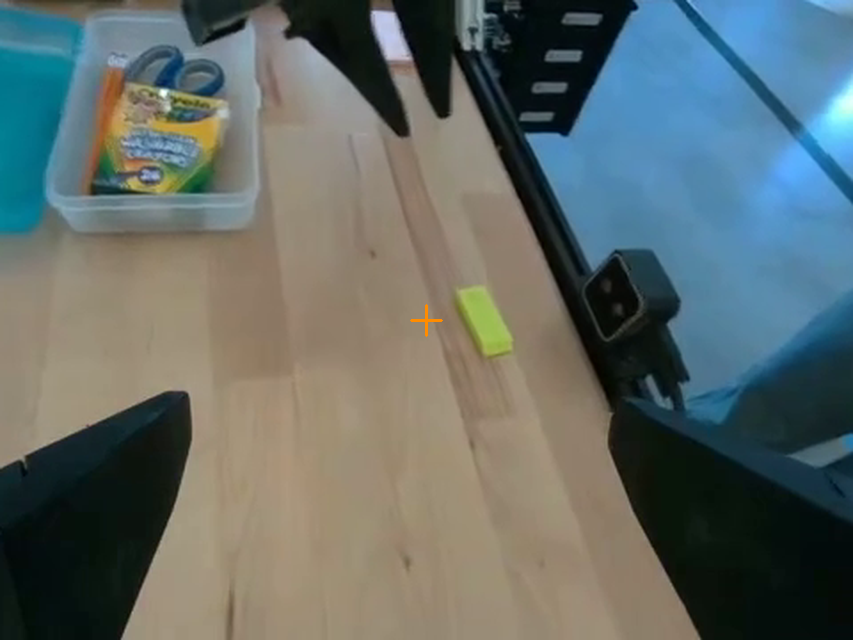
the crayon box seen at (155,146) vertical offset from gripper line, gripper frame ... 4 centimeters up
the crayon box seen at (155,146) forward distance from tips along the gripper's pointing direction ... 30 centimeters
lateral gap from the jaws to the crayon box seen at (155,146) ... 14 centimeters left
